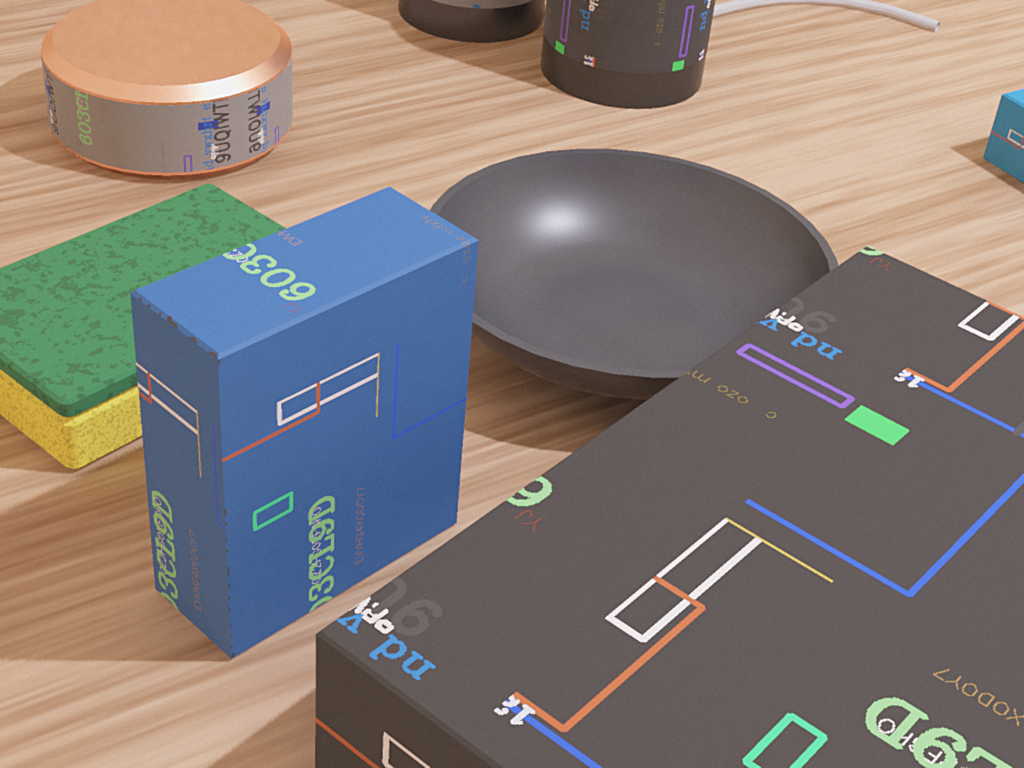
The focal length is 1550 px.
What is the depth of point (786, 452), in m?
0.34
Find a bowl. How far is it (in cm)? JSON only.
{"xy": [625, 263], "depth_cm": 49.7}
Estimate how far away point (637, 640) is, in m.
0.29
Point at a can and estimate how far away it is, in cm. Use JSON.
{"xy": [168, 86], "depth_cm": 50.3}
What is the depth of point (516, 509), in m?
0.32
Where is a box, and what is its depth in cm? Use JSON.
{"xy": [303, 411], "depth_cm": 33.0}
